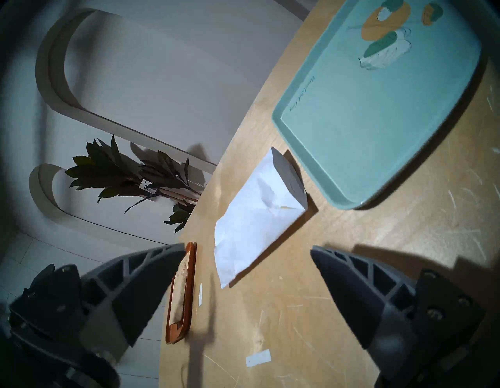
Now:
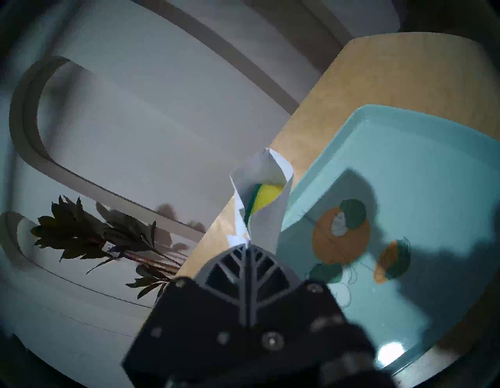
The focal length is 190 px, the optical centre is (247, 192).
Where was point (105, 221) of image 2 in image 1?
[140, 161]
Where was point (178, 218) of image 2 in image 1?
[209, 159]
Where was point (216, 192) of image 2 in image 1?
hidden
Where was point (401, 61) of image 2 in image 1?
out of view
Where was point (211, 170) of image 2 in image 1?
[240, 106]
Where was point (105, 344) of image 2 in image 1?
hidden
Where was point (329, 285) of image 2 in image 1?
[386, 48]
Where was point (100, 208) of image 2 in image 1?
[134, 149]
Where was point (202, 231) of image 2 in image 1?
hidden
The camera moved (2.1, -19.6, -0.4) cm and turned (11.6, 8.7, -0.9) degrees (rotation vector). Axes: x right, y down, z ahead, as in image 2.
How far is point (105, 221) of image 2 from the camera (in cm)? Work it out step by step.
Match in image 1: (140, 161)
Lens distortion: too large to triangulate
Estimated depth ≈ 134.1 cm
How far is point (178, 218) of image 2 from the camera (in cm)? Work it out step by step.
Match in image 1: (209, 159)
Lens distortion: small
Without the rotation = (209, 159) rotated by (-11.6, -8.7, 0.9) degrees = (179, 196)
Disparity in y = 196 − 218 = -22 px
Pixels from centre = 196 − 192 = 4 px
Depth = (focal length × move down − pixels from centre × move ahead) ÷ disparity = (190 × (-19.6) − 4 × (-0.4)) ÷ (-22) = (-3724 − (-1.6)) ÷ (-22) = -3722.4 ÷ (-22) = 169.2 cm
